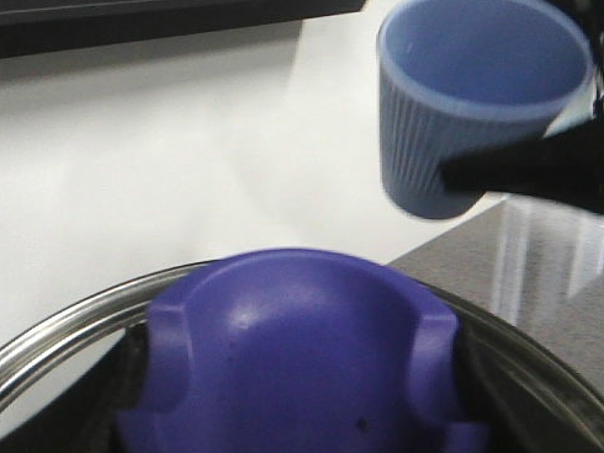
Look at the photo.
> From this vantage point, how far off is pixel x=273, y=361?
[1] 4.8in [2] 2.8in [3] 8.2in [4] 1.6in
[1]
> I need the actual distance from pixel x=466, y=154 to pixel x=37, y=412, not the on-screen one.
[1] 3.1in [2] 8.8in [3] 5.2in
[2]
> Is the distance from the camera to pixel x=327, y=275 smaller than the distance from the camera to pixel x=37, y=412?
[1] Yes [2] No
[2]
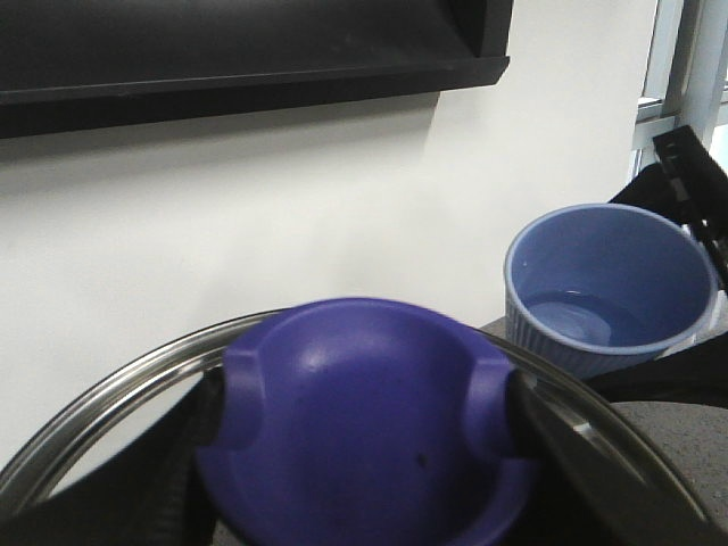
> From this vantage point, how far off is pixel x=131, y=148?
[1] 14.3in [2] 6.7in
[1]
> I need the actual distance from pixel x=131, y=148 to pixel x=534, y=488, not the on-screen one.
[1] 19.2in [2] 13.3in [3] 27.6in
[2]
> Is the distance from the camera to pixel x=534, y=488 smaller than the distance from the camera to pixel x=511, y=51?
[1] No [2] Yes
[2]
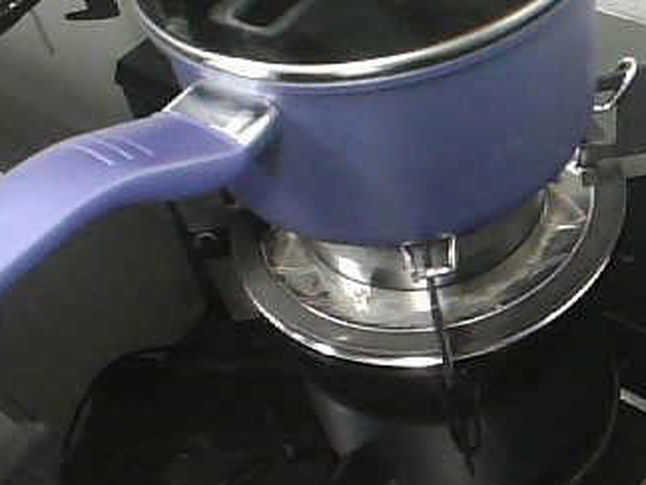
> From this vantage point, how far off is pixel x=507, y=232?
[1] 22.1in [2] 15.6in
[2]
> I need the actual distance from pixel x=545, y=294 to pixel x=359, y=136, not the on-screen one.
[1] 8.6in [2] 5.0in
[2]
> Is the distance from the camera to pixel x=194, y=66 smaller than the distance from the camera to pixel x=507, y=362?
[1] Yes [2] No
[1]
